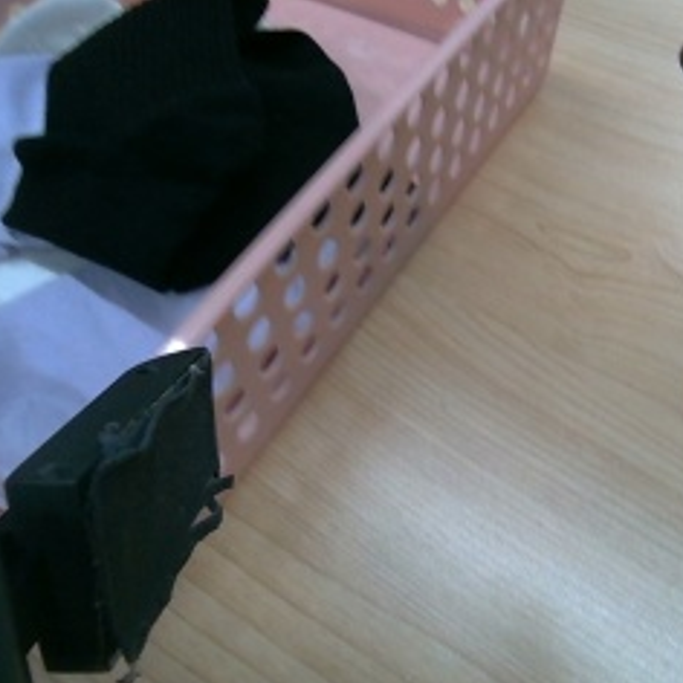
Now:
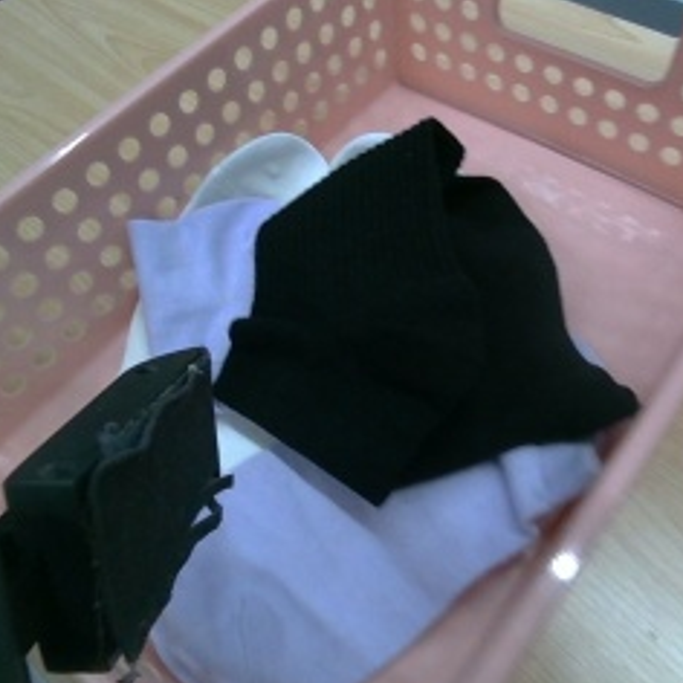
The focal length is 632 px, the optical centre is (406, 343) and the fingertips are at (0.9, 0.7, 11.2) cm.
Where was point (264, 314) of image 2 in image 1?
[52, 134]
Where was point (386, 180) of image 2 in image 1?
[178, 11]
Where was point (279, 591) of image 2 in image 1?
[71, 399]
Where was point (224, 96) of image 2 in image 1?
out of view
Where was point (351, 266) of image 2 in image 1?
[139, 82]
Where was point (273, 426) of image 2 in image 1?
[62, 238]
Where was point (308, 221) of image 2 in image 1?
[101, 49]
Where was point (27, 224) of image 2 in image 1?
out of view
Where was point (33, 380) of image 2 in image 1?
out of view
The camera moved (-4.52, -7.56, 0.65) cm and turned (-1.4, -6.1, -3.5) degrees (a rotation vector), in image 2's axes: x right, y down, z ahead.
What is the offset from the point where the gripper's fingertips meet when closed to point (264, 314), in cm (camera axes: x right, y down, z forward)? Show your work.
In image 1: (52, 134)
Lens distortion: small
With the camera's turn undone = (52, 134) rotated by (1.4, 6.1, 3.5) degrees = (146, 109)
Parallax in y = 109 - 314 = -205 px
Pixels from centre = 109 - 343 = -234 px
Depth = (focal length * move down - pixels from centre * move ahead) / parallax = (632 * (-7.56) - (-234) * 0.65) / (-205) = (-4777.92 - (-152.1)) / (-205) = -4625.82 / (-205) = 22.6 cm
Right of the camera = (x - centre x) * depth / focal length = (264 - 406) * 22.6 / 632 = -5.1 cm
Down from the camera = (y - centre y) * depth / focal length = (314 - 343) * 22.6 / 632 = -1.0 cm
From the fingertips = (right, down, depth) - fingertips = (-5.1, -1.0, 22.6) - (0.9, 0.7, 11.2) = (-6.0, -1.7, 11.4) cm
Would closing now pinch that exact spot? no
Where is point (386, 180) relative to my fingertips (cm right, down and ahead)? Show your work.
In image 1: (178, 11)
Lens distortion: small
With the camera's turn undone = (178, 11) rotated by (1.4, 6.1, 3.5) degrees = (269, -10)
Parallax in y = -10 - 180 = -190 px
Pixels from centre = -10 - 343 = -353 px
Depth = (focal length * move down - pixels from centre * move ahead) / parallax = (632 * (-7.56) - (-353) * 0.65) / (-190) = (-4777.92 - (-229.45)) / (-190) = -4548.47 / (-190) = 23.9 cm
Right of the camera = (x - centre x) * depth / focal length = (386 - 406) * 23.9 / 632 = -0.8 cm
Down from the camera = (y - centre y) * depth / focal length = (180 - 343) * 23.9 / 632 = -6.2 cm
From the fingertips = (right, down, depth) - fingertips = (-0.8, -6.2, 23.9) - (0.9, 0.7, 11.2) = (-1.7, -6.9, 12.7) cm
Would closing now pinch that exact spot? no
